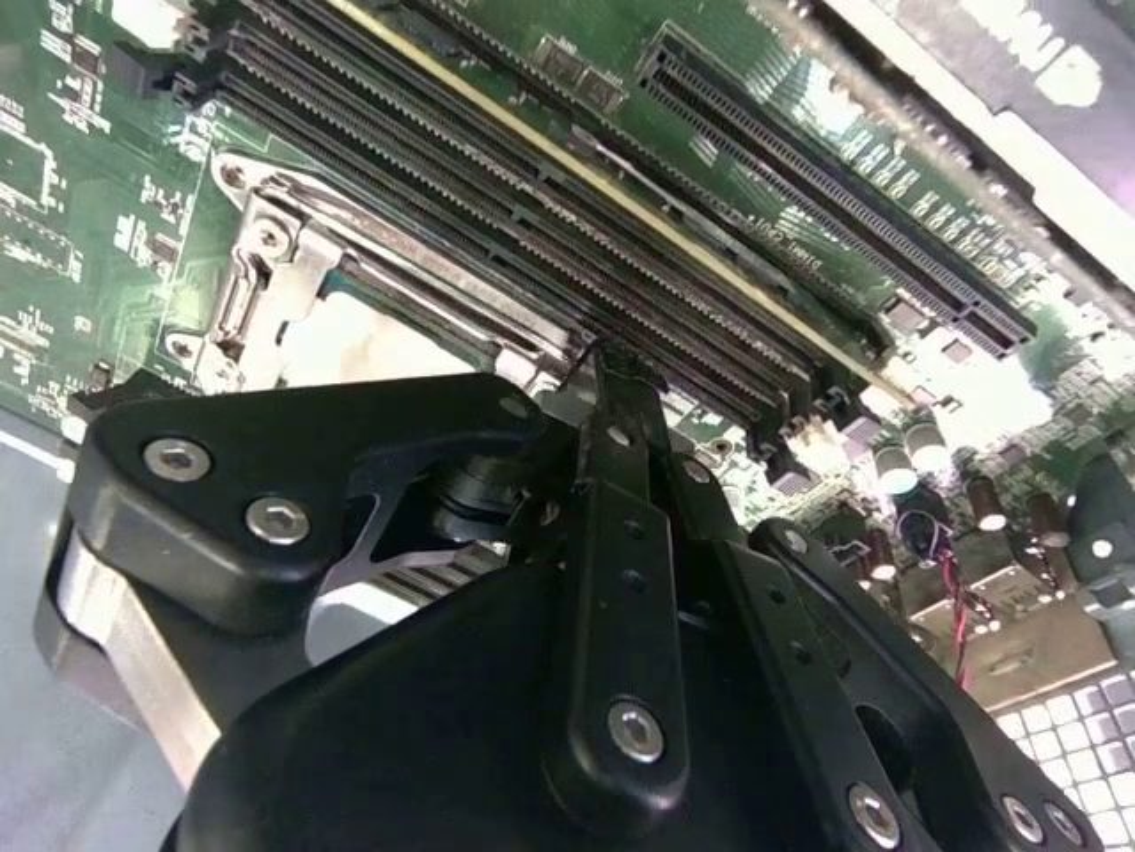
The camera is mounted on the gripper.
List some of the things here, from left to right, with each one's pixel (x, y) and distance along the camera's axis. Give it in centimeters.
- green motherboard: [117, 233], 16.1 cm
- red and black wire: [937, 551], 16.2 cm

